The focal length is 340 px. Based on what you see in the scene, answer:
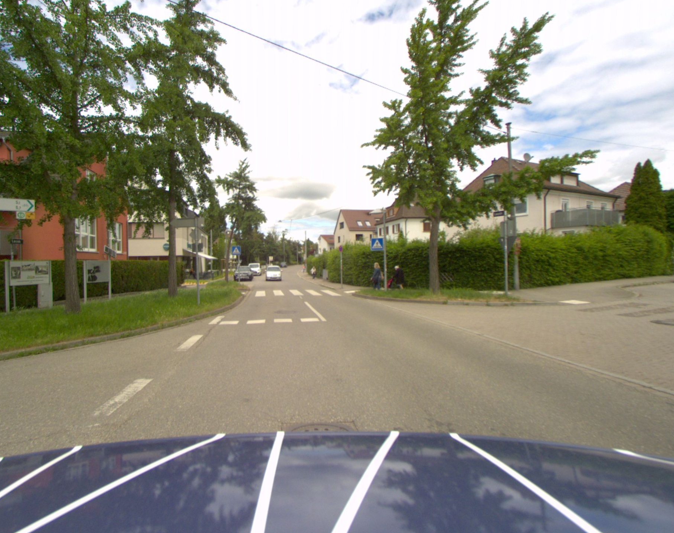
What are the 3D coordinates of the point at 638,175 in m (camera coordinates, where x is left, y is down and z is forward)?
(-21.91, -6.74, 29.33)

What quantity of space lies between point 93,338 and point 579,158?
17638 mm

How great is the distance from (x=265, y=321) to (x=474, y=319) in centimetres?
632

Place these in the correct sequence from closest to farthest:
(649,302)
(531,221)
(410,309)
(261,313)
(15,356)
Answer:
(15,356) < (261,313) < (410,309) < (649,302) < (531,221)

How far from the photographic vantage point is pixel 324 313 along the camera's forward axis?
11.5 m

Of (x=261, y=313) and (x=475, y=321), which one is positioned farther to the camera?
(x=261, y=313)

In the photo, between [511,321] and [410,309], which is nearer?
[511,321]

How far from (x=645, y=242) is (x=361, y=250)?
18.5 metres

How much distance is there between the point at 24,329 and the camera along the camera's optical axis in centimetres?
633

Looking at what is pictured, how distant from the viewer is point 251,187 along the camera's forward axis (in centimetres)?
2135

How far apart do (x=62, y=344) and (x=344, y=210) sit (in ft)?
222

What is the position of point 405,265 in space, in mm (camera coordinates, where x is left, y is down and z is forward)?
(-3609, -38, 20077)

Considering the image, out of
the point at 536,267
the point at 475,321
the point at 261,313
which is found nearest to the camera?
the point at 475,321

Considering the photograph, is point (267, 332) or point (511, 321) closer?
point (267, 332)

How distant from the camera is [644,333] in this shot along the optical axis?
30.7 ft

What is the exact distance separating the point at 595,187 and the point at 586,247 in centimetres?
2055

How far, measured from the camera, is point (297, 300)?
611 inches

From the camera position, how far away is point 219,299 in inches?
524

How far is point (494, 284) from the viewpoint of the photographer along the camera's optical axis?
18077mm

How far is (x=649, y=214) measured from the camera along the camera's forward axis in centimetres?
2864

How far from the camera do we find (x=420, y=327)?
31.0 ft

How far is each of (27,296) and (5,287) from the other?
85 centimetres

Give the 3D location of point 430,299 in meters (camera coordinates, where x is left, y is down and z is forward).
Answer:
(-3.65, 1.35, 14.73)
